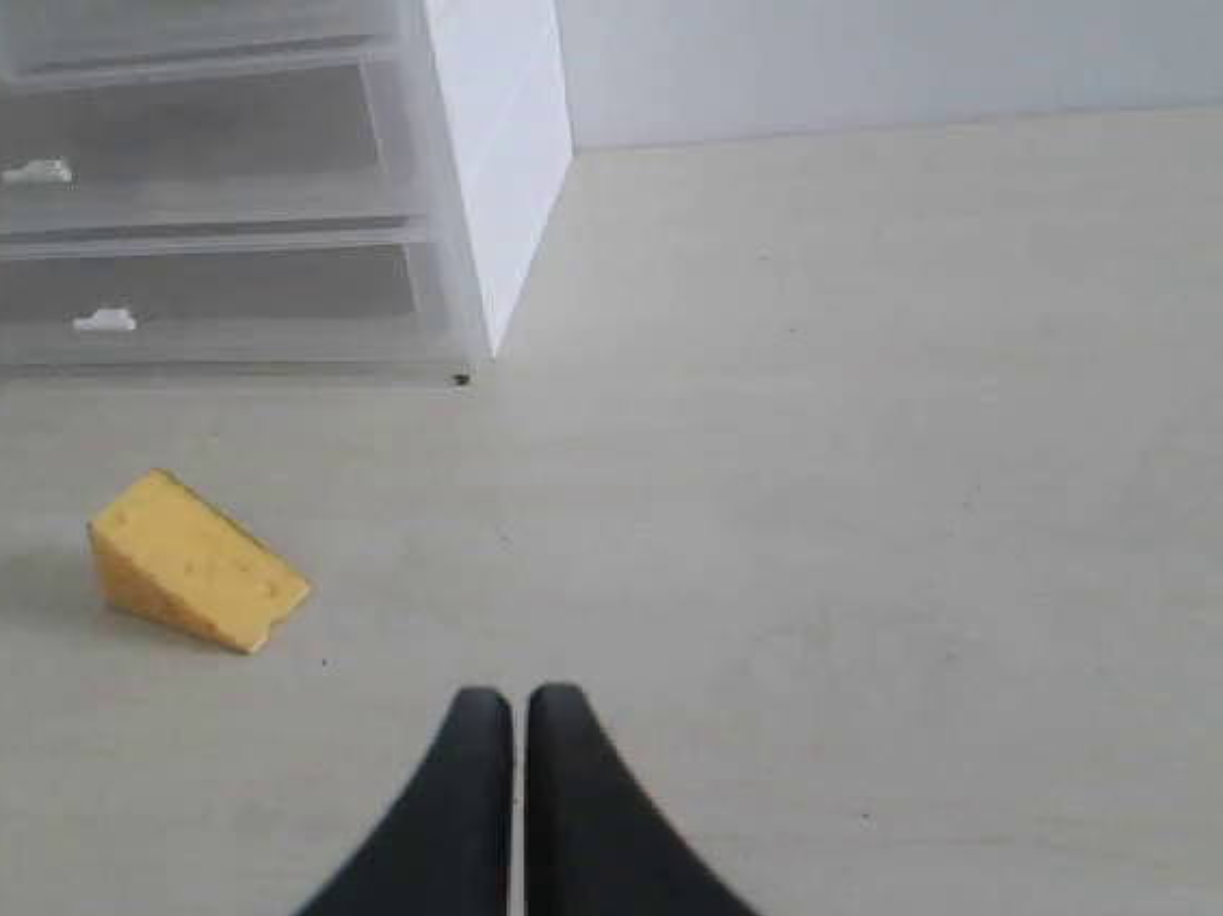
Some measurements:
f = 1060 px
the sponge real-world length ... 6.9 centimetres.
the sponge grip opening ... 4.6 centimetres.
